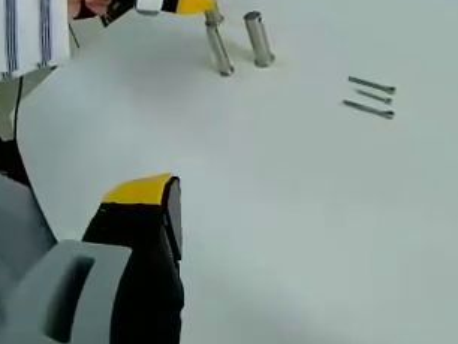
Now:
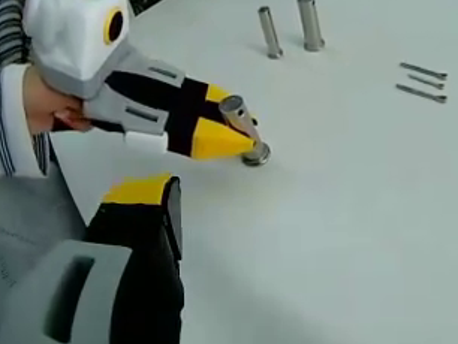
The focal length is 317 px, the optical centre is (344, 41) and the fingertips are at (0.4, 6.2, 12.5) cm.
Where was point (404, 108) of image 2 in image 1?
[350, 126]
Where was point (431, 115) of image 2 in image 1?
[377, 133]
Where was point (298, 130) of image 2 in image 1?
[245, 151]
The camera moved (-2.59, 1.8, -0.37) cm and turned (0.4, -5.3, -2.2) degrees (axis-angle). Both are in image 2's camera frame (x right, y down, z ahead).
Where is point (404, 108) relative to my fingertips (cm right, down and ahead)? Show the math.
Match in image 1: (350, 126)
Lens distortion: small
Without the rotation = (350, 126) rotated by (-0.4, 5.3, 2.2) degrees = (376, 130)
Shift in x = 376 − 404 = -28 px
Pixels from centre = 376 − 344 = 32 px
Depth = (focal length × move right − pixels from centre × move ahead) / shift = (317 × (-2.59) − 32 × (-0.37)) / (-28) = (-821.03 − (-11.84)) / (-28) = -809.19 / (-28) = 28.9 cm
Right of the camera ≈ 5.6 cm
Down from the camera ≈ 6.3 cm
Offset = (right, down, depth) − fingertips = (5.6, 6.3, 28.9) − (0.4, 6.2, 12.5) = (5.2, 0.1, 16.4) cm
Would closing now pinch that exact spot? no
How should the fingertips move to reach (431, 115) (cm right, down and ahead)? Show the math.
Match in image 1: (377, 133)
Lens distortion: too large to triangulate
Depth by eye ≈ 27.0 cm
Right of the camera ≈ 7.8 cm
Down from the camera ≈ 6.6 cm
Offset = (right, down, depth) − fingertips = (7.8, 6.6, 27.0) − (0.4, 6.2, 12.5) = (7.4, 0.4, 14.5) cm
Would closing now pinch that exact spot? no
